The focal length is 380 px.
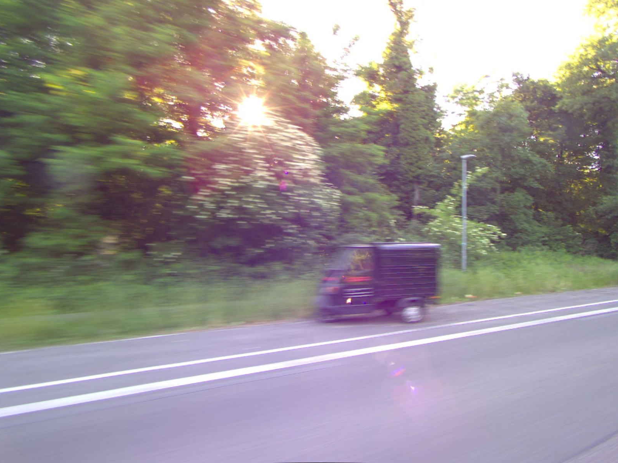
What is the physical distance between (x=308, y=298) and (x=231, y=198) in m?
3.47

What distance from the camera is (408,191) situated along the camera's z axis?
87.3ft

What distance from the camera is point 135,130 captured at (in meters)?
9.96

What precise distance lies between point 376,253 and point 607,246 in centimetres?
2836

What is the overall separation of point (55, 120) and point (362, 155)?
10876mm

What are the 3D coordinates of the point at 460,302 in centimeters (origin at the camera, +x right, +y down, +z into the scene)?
(398, 179, 981)

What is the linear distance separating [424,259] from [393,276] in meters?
0.74

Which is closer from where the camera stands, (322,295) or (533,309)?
(322,295)

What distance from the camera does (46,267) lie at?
33.7 ft

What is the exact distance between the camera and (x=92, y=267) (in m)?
10.8

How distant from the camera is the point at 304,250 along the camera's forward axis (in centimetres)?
1394

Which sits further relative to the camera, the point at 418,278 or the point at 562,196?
the point at 562,196

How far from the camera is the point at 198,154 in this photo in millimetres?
10425

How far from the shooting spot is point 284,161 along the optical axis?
35.1 ft

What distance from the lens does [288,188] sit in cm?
1229

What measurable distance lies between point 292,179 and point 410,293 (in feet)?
20.8

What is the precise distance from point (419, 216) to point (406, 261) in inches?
701

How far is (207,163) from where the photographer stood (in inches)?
425

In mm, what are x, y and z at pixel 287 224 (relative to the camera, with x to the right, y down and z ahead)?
(-673, -218, 12279)

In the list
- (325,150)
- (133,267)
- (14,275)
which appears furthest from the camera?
(325,150)

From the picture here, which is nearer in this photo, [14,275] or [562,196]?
[14,275]

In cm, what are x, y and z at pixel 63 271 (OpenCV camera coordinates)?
(-649, 103, 1030)

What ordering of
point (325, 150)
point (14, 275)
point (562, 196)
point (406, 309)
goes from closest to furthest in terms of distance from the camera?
1. point (406, 309)
2. point (14, 275)
3. point (325, 150)
4. point (562, 196)
